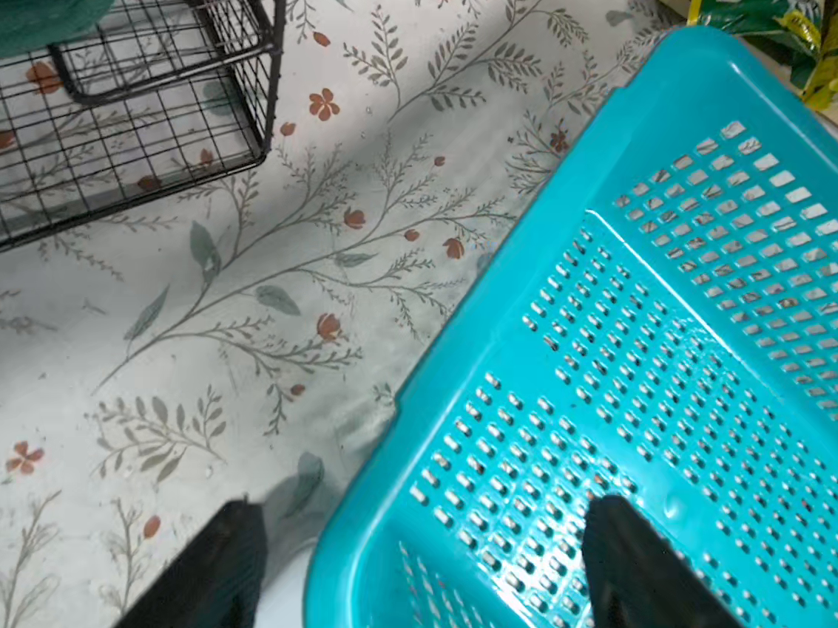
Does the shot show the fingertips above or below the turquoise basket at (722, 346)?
In the shot, the fingertips are below the turquoise basket at (722, 346).
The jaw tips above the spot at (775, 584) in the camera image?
Yes.
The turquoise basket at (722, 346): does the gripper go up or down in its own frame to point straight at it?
Move down.
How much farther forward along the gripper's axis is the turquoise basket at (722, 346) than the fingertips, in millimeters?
175 mm.
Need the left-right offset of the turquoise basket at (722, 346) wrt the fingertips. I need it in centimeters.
Should be 18.2 cm to the right.
